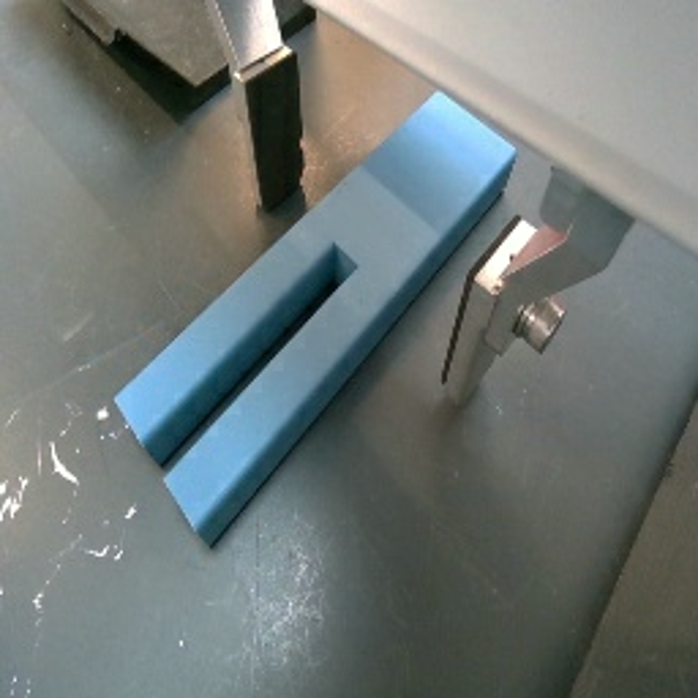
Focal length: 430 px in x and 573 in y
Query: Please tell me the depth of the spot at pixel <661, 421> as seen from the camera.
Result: ~135 millimetres
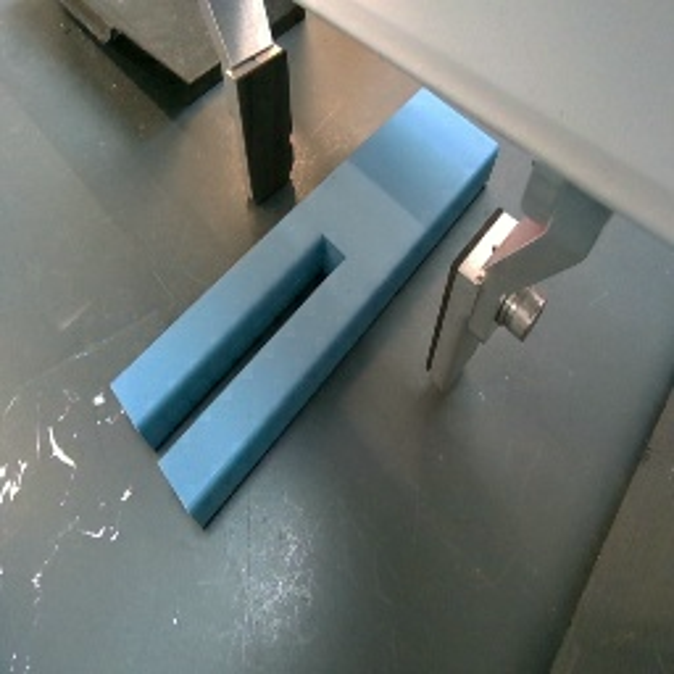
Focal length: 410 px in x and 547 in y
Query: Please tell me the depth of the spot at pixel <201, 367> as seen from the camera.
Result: ~124 millimetres
